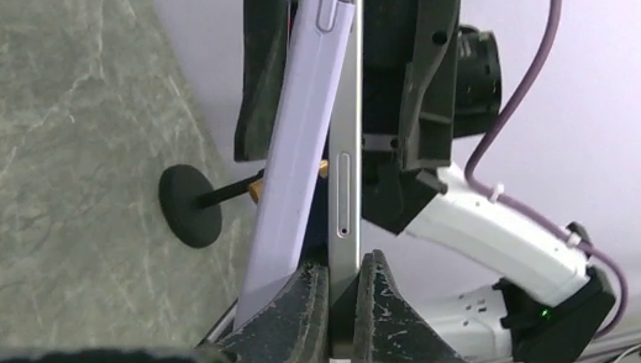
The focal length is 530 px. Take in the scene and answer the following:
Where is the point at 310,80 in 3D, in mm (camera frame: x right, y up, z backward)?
(-2, 22, -118)

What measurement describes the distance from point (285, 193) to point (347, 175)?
16mm

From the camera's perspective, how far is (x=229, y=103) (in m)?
0.840

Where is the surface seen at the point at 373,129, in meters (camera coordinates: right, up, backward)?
(0.031, 0.030, -0.303)

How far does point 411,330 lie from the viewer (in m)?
0.086

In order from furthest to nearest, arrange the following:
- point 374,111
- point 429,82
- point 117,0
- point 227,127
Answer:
point 227,127
point 117,0
point 374,111
point 429,82

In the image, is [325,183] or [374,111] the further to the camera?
[374,111]

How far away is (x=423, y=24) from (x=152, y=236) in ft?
1.474

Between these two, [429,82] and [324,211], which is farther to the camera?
[429,82]

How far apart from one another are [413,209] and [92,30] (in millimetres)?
453

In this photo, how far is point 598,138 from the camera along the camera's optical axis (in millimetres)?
755

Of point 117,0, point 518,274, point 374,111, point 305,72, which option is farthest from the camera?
point 117,0

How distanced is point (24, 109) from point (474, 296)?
0.471 meters

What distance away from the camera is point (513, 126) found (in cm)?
77.1

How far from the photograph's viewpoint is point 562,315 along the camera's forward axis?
0.469 meters

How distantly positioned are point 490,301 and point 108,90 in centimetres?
48.4

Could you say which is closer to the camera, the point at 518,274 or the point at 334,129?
the point at 334,129

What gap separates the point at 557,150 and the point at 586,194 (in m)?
0.086

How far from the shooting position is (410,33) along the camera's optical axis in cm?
27.8

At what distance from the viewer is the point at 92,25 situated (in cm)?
64.8

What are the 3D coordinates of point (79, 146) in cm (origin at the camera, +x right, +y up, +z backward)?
(-24.0, 3.5, -56.3)

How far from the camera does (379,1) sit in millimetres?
280

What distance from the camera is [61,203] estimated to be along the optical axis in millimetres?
515
